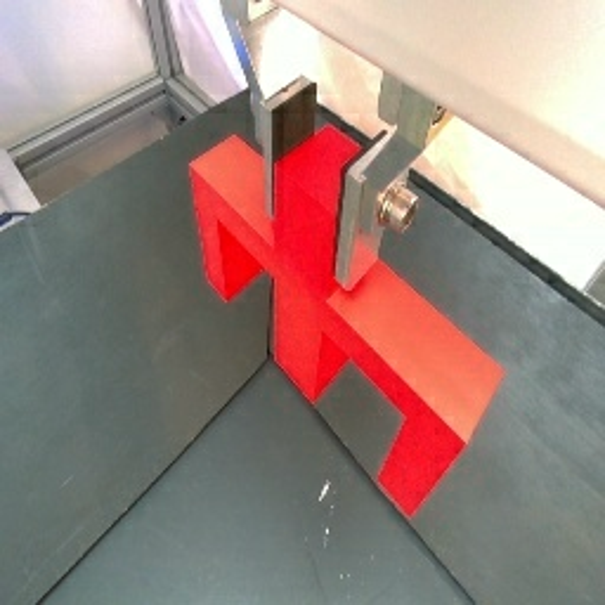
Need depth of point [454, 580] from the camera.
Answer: 0.330 m
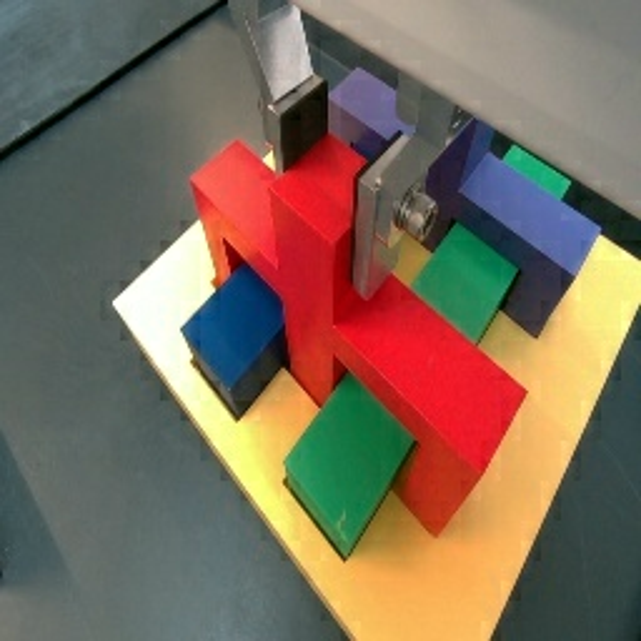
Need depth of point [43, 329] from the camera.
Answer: 0.286 m
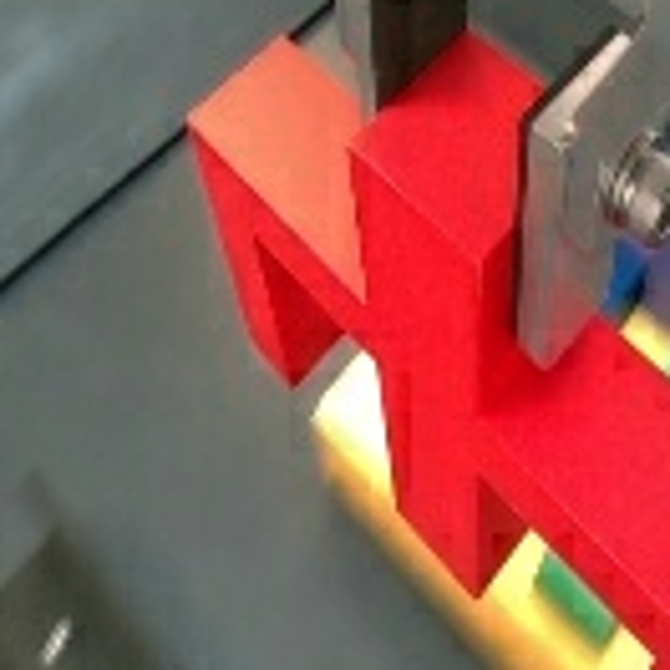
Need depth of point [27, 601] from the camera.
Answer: 0.436 m
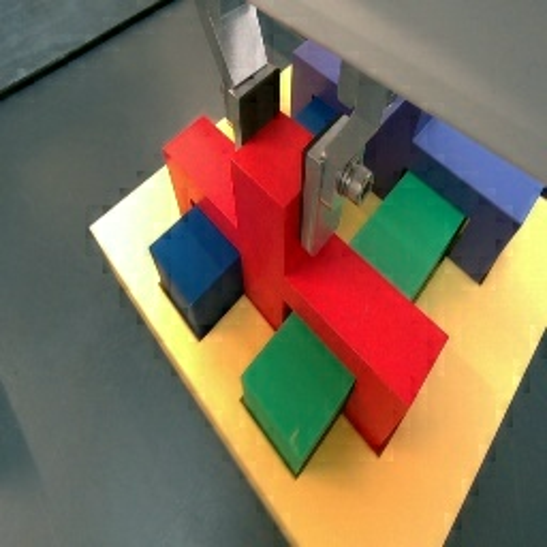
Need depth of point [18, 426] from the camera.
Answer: 0.216 m
